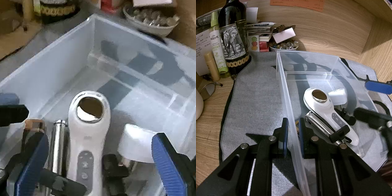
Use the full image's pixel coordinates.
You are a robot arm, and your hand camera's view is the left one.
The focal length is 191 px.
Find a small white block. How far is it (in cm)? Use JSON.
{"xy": [136, 143], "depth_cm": 16.6}
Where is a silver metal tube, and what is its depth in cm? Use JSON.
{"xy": [57, 157], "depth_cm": 17.1}
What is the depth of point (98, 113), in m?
0.184
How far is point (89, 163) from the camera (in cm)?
16.5
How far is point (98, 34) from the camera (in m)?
0.247
